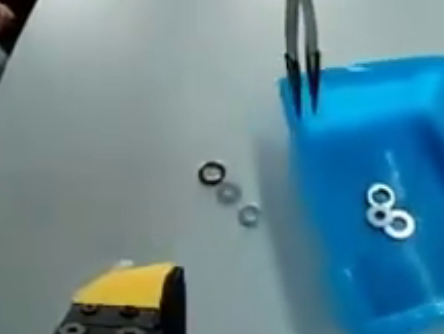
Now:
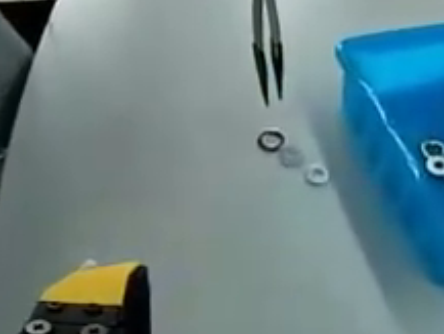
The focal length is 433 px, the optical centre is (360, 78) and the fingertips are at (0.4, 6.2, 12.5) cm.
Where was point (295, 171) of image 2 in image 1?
[231, 208]
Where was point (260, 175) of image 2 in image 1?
[197, 209]
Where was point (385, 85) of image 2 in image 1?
[334, 120]
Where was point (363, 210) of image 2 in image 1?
[295, 257]
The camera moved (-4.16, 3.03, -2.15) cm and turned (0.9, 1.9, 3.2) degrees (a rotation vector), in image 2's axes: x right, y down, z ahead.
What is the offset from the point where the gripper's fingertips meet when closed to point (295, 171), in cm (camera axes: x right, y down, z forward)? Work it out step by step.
Match in image 1: (231, 208)
Lens distortion: too large to triangulate
Depth ≈ 26.7 cm
Right of the camera = (x - centre x) × depth / focal length = (295 - 360) × 26.7 / 433 = -4.0 cm
Down from the camera = (y - centre y) × depth / focal length = (171 - 78) × 26.7 / 433 = 5.7 cm
Offset = (right, down, depth) - fingertips = (-4.0, 5.7, 26.7) - (0.4, 6.2, 12.5) = (-4.4, -0.5, 14.2) cm
Between the fingers? no
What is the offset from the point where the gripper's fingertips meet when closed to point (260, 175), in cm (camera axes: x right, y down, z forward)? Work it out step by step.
Match in image 1: (197, 209)
Lens distortion: too large to triangulate
Depth ≈ 26.1 cm
Right of the camera ≈ -6.2 cm
Down from the camera ≈ 6.0 cm
Offset = (right, down, depth) - fingertips = (-6.2, 6.0, 26.1) - (0.4, 6.2, 12.5) = (-6.6, -0.2, 13.6) cm
Between the fingers? no
